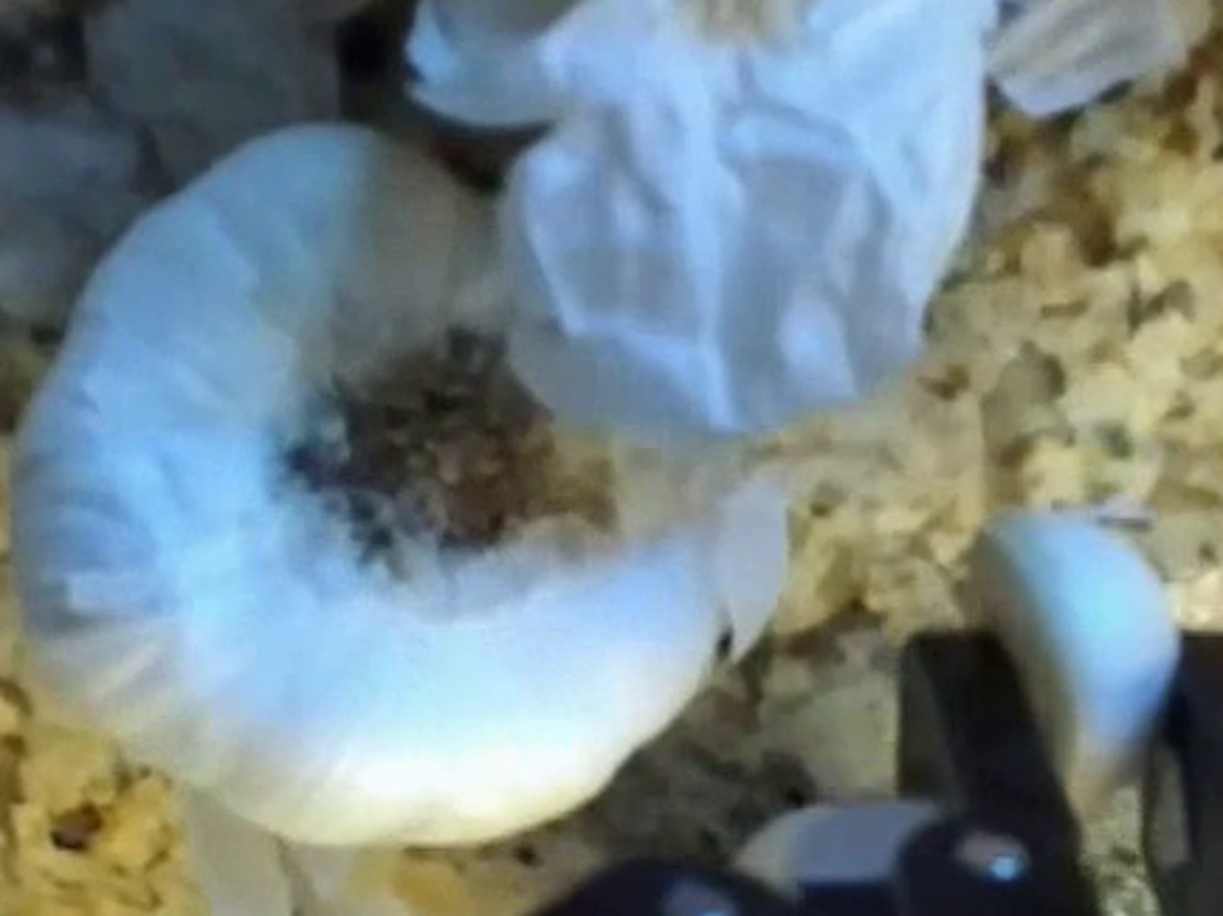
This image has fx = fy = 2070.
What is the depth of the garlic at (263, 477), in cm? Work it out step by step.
Real size ≈ 5.8 cm
Opposite edges: (83, 297), (585, 799)
Size in the image = sqrt((585 - 83)^2 + (799 - 297)^2) = 710 px
Depth = focal length * real size / size in the image = 2070 * 5.8 / 710 = 16.9 cm
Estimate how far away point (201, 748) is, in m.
0.163
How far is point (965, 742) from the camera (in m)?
0.148
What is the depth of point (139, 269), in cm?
16.7
